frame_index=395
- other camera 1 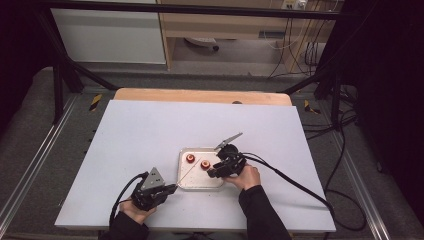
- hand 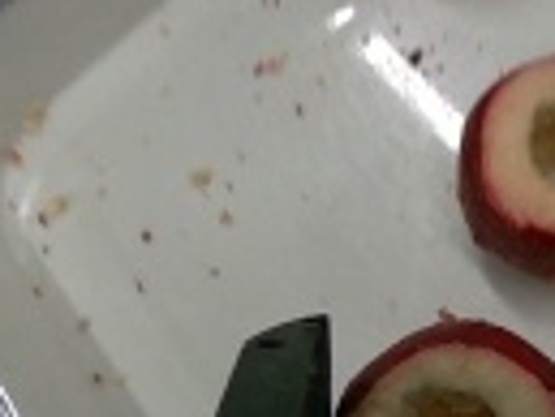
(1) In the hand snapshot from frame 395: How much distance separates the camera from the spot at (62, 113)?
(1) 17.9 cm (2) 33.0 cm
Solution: 1
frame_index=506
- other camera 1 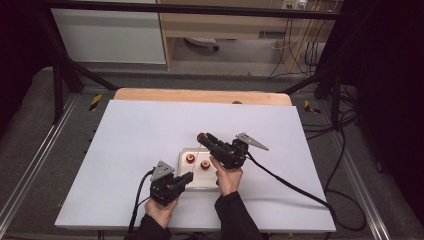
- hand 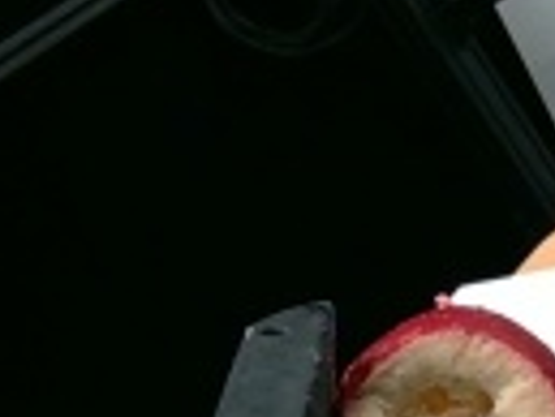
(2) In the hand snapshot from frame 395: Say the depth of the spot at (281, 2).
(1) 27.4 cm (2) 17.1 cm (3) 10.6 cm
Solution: 2
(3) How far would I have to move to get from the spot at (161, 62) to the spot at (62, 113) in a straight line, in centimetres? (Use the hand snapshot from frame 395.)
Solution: 2.1 cm.
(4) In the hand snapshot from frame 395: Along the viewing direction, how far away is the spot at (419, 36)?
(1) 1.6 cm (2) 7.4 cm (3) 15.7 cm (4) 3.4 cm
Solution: 3
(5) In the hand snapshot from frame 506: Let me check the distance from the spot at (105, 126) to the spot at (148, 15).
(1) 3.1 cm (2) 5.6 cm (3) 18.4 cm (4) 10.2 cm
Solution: 3
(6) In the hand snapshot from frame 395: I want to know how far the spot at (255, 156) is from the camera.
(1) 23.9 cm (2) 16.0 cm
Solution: 2
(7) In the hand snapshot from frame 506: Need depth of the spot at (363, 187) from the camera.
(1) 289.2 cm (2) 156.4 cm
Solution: 2
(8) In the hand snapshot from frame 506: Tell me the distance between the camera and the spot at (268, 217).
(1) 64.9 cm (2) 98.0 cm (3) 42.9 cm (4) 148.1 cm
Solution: 4
